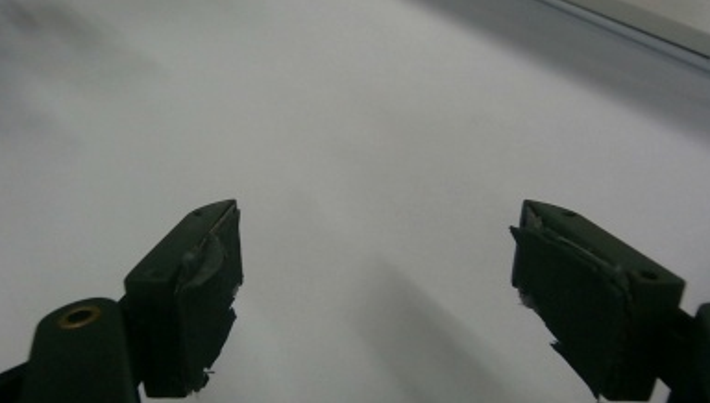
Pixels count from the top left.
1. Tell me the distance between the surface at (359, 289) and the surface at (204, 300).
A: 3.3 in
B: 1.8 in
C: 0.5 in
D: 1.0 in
A: 3.3 in
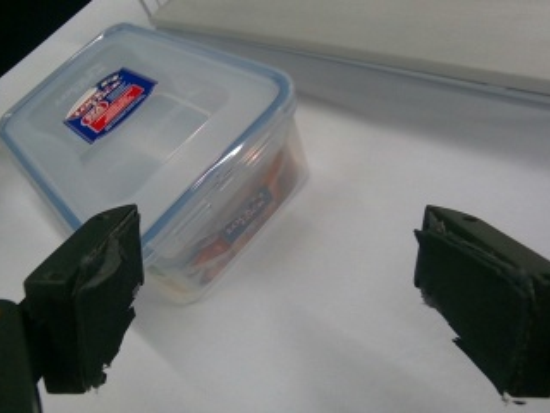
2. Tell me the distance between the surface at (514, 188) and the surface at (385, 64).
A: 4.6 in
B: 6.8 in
A: 4.6 in
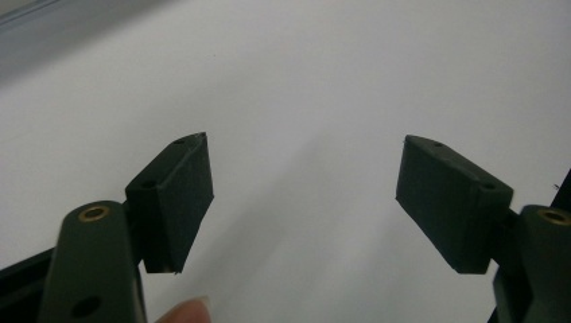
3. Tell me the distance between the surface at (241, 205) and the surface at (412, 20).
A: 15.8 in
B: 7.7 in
B: 7.7 in
